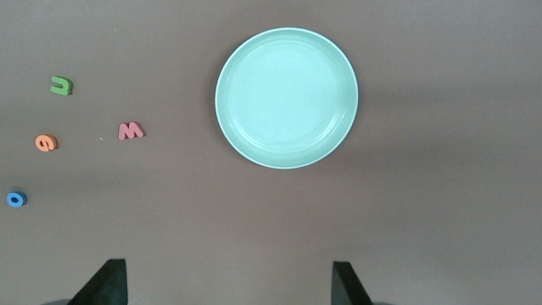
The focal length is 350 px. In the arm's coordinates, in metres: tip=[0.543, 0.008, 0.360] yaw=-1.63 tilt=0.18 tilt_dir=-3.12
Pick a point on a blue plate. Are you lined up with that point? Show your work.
Blue plate: at (286, 93)
Where the gripper would land: (241, 111)
Offset right in the image ≈ 0.065 m
Offset up in the image ≈ 0.026 m
Image right, in the arm's axes = (cos(yaw), sin(yaw)) = (cos(-1.63), sin(-1.63)) = (-0.059, -0.998)
Image up, in the arm's axes = (-sin(yaw), cos(yaw)) = (0.998, -0.059)
Move = offset right * image right + offset up * image up = 0.065 * (-0.059, -0.998) + 0.026 * (0.998, -0.059) = (0.022, -0.066) m
New position = tip + move = (0.543, 0.008) + (0.022, -0.066) = (0.565, -0.058) m
Length of the move = sqrt(0.022^2 + (-0.066)^2) = 0.070 m
Lined up (within 0.02 m)? 0.070 >= 0.02, so no
